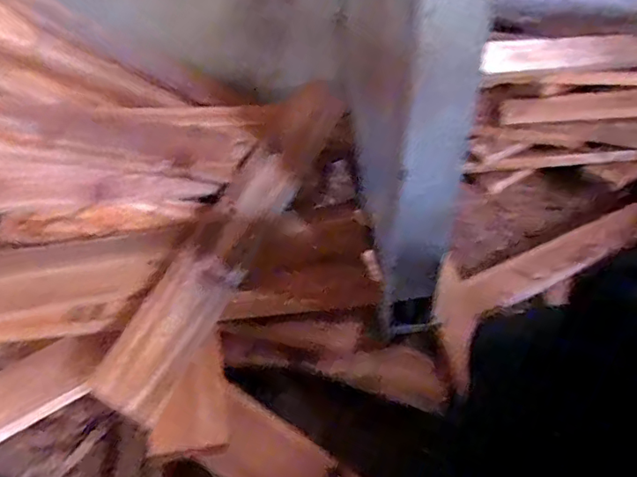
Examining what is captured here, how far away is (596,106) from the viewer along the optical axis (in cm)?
97.5

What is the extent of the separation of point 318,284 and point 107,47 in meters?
0.416

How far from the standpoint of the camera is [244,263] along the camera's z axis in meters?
0.607

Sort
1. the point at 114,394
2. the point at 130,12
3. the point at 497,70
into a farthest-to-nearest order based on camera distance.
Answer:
the point at 497,70
the point at 130,12
the point at 114,394

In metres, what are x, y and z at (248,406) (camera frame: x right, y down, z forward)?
(-0.076, 0.182, 0.574)

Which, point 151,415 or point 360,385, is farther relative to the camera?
point 360,385

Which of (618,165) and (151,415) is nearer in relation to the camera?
(151,415)

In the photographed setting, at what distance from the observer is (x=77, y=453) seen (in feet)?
2.022

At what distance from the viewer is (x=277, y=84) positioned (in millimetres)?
784

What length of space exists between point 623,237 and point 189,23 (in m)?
0.717

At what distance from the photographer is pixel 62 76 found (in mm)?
622

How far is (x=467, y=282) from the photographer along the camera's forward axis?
80.0 centimetres

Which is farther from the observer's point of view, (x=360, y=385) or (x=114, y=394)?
(x=360, y=385)

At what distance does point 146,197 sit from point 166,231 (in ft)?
0.178

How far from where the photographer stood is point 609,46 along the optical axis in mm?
1048

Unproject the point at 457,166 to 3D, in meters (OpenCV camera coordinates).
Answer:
(0.257, -0.133, 1.012)

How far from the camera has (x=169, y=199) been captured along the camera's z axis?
62.7cm

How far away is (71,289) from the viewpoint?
0.547 m

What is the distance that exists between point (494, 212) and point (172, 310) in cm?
66.1

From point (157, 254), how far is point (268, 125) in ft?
0.766

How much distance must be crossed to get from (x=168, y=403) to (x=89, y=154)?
28.2 centimetres

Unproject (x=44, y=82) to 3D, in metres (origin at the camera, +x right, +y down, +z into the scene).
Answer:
(-0.330, -0.188, 0.620)

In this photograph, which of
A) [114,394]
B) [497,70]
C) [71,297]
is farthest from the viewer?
[497,70]
